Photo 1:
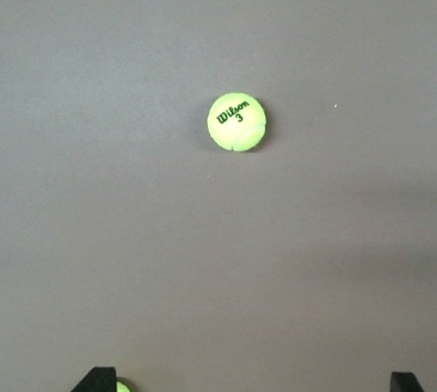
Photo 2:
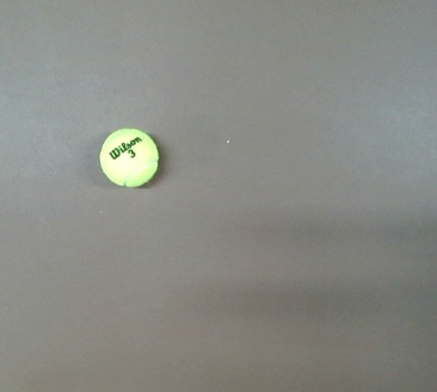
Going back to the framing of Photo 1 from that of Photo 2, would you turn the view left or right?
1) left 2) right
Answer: 1)
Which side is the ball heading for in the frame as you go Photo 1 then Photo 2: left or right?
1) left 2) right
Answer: 1)
